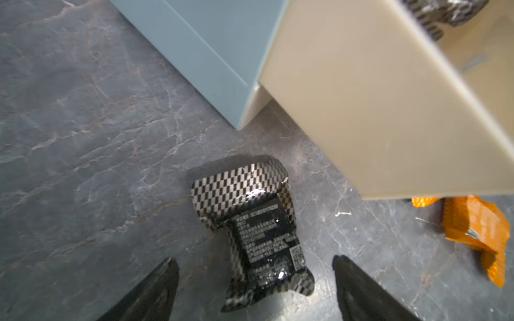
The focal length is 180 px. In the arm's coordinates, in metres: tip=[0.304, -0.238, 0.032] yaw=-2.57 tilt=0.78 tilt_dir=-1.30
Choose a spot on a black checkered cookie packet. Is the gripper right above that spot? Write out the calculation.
Black checkered cookie packet: at (229, 192)
Where the gripper would land: (251, 260)
Offset right in the picture ≈ -0.013 m
Offset up in the picture ≈ 0.037 m
Picture right, in the arm's axes = (cos(yaw), sin(yaw)) = (cos(-2.57), sin(-2.57)) = (-0.841, -0.541)
Picture up, in the arm's axes = (-sin(yaw), cos(yaw)) = (0.541, -0.841)
Move = offset right × picture right + offset up × picture up = -0.013 × (-0.841, -0.541) + 0.037 × (0.541, -0.841) = (0.031, -0.024) m
New position = tip + move = (0.304, -0.238) + (0.031, -0.024) = (0.335, -0.262) m
Distance to move = √(0.031² + (-0.024)²) = 0.039 m
Lined up (within 0.02 m)? 0.039 ≥ 0.02, so no
